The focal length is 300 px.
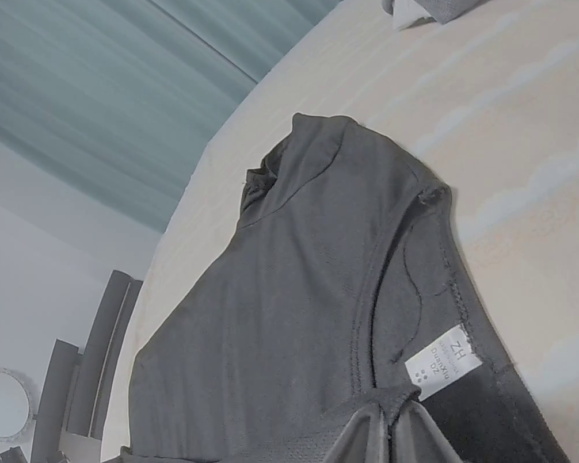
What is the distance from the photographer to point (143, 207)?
2398 mm

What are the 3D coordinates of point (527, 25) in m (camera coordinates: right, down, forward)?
(0.160, -0.159, 0.146)

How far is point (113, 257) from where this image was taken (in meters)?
2.275

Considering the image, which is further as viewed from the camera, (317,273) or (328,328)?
(317,273)

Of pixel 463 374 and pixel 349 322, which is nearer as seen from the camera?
pixel 463 374

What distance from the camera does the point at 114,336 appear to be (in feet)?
6.645

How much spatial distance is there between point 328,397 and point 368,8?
0.694m

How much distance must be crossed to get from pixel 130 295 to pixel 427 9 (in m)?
2.511

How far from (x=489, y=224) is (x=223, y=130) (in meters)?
1.356

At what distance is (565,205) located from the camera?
86 millimetres

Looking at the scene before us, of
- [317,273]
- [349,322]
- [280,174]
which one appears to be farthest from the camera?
[280,174]

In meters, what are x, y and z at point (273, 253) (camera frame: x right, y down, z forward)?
(-0.014, 0.019, 0.264)

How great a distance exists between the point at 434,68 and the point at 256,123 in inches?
20.83

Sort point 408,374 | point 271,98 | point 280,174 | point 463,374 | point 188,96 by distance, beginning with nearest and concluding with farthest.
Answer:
1. point 463,374
2. point 408,374
3. point 280,174
4. point 271,98
5. point 188,96

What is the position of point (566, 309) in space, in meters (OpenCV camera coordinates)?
(0.094, 0.027, 0.071)

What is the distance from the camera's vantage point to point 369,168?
0.651ft

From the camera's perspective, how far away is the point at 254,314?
24.5 centimetres

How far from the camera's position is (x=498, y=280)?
100 millimetres

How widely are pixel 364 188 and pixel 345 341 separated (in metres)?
0.101

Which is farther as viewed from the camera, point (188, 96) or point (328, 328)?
point (188, 96)

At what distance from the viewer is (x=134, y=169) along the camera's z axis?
2099mm

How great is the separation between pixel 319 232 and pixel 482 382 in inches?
6.06

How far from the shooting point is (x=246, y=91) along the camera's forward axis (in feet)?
5.172
